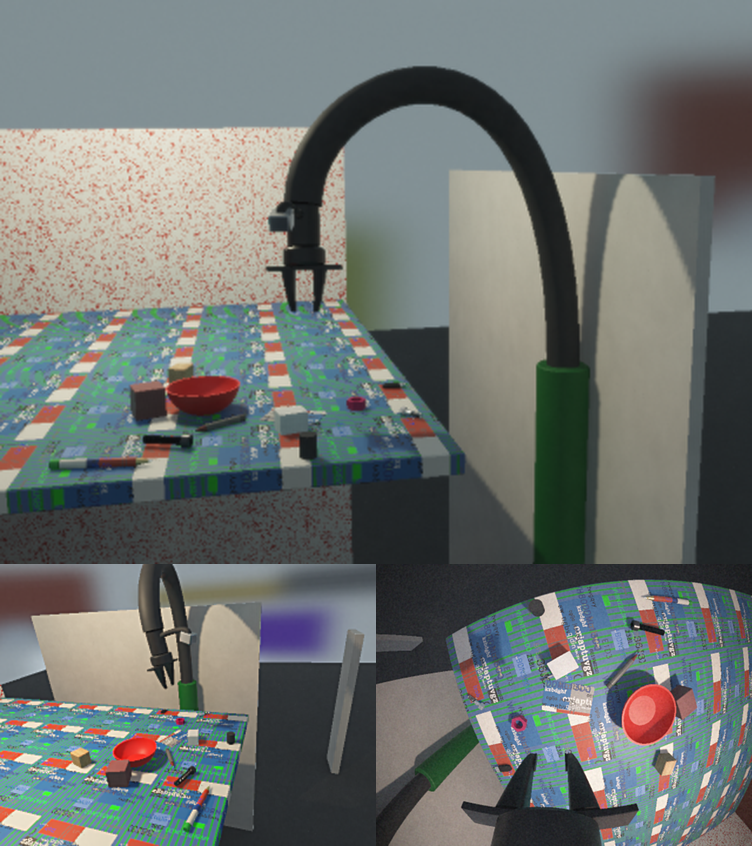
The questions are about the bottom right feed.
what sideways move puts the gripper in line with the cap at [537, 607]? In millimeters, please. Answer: Seen from the wrist camera, the cap at [537, 607] is offset from the fingertips by 26mm to the left.
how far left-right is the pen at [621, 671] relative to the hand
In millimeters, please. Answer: Seen from the wrist camera, the pen at [621, 671] is offset from the fingertips by 113mm to the right.
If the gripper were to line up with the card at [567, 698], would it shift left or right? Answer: The card at [567, 698] is positioned to the gripper's right.
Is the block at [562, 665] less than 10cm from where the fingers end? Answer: No.
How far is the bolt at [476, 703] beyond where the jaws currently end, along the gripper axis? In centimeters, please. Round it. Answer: The along-axis distance from the fingertips to the bolt at [476, 703] works out to 15cm.
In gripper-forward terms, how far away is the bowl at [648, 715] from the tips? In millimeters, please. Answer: Along the tool axis, the bowl at [648, 715] sits beyond the tool tip by 139mm.
